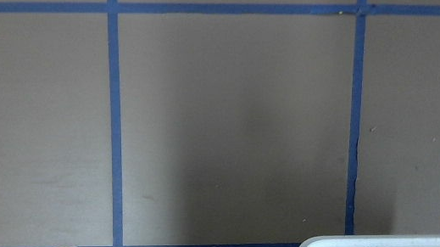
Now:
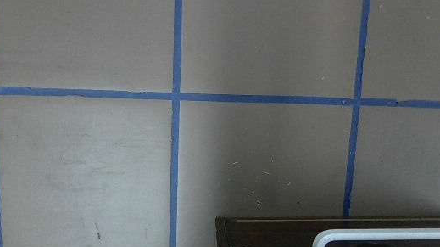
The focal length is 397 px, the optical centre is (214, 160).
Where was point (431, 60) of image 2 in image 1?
[439, 191]
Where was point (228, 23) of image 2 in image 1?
[181, 158]
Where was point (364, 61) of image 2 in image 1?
[356, 196]
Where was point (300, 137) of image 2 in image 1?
out of view
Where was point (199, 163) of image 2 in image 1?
out of view
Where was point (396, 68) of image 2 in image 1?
[396, 202]
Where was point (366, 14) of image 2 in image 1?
[355, 139]
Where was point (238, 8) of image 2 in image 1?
[193, 139]
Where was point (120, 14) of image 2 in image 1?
[43, 152]
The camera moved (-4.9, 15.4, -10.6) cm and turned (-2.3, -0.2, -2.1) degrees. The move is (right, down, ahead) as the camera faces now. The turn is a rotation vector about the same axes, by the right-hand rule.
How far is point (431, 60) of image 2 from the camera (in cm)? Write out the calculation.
Match in image 1: (439, 191)
Lens distortion: small
Corrected for the turn = (439, 191) rotated by (2.3, 0.2, 2.1) degrees = (439, 183)
Disparity in y = 183 - 60 = 123 px
Pixels from centre = 183 - 160 = 23 px
Depth = (focal length * move down - pixels from centre * move ahead) / disparity = (397 * 15.4 - 23 * (-10.6)) / 123 = (6113.8 - (-243.8)) / 123 = 6357.6 / 123 = 51.7 cm
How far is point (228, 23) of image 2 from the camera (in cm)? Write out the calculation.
Match in image 1: (181, 158)
Lens distortion: small
Corrected for the turn = (181, 158) rotated by (2.3, 0.2, 2.1) degrees = (183, 141)
Disparity in y = 141 - 23 = 118 px
Pixels from centre = 141 - 160 = -19 px
Depth = (focal length * move down - pixels from centre * move ahead) / disparity = (397 * 15.4 - (-19) * (-10.6)) / 118 = (6113.8 - 201.4) / 118 = 5912.4 / 118 = 50.1 cm
